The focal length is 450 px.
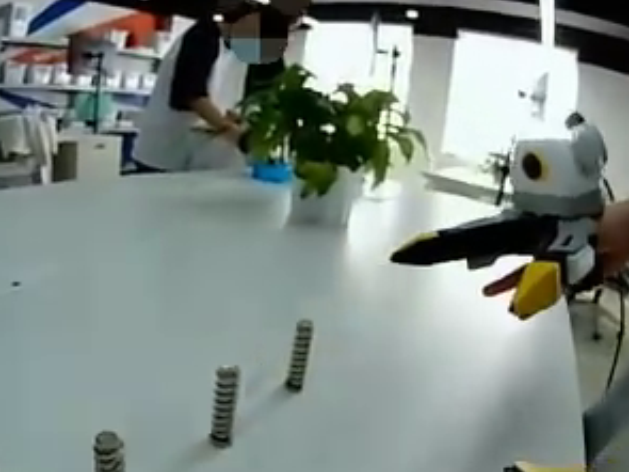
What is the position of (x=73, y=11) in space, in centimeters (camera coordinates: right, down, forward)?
(-262.2, -267.4, 419.2)

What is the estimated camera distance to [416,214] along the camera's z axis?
51.25 inches

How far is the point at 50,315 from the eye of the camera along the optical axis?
1.251 feet

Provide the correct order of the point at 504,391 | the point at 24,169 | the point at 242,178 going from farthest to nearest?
1. the point at 24,169
2. the point at 242,178
3. the point at 504,391

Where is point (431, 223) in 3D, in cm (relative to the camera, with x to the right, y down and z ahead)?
(31.9, -3.8, 119.5)

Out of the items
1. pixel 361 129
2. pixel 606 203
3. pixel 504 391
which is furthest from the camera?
pixel 361 129

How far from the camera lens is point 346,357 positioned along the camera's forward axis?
41.4 centimetres

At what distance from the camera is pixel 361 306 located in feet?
1.80

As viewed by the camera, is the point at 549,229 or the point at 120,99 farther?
the point at 120,99

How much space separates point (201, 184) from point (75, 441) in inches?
43.03

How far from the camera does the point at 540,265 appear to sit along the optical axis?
1.013 feet

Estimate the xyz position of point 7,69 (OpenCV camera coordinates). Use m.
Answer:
(-3.053, -1.824, 3.632)

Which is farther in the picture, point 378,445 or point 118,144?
point 118,144

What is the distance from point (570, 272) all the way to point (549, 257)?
23 millimetres

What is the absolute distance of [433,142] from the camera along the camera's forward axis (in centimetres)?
443.1

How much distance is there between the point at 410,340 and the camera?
0.47 m

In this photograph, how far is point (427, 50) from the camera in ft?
14.71

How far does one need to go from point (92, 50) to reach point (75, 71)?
25.2 centimetres

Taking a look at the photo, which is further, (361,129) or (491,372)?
(361,129)

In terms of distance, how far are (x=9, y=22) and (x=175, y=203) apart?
435.8cm

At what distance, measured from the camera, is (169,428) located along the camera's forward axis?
0.886ft

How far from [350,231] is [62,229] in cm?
56.6

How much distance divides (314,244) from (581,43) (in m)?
4.47
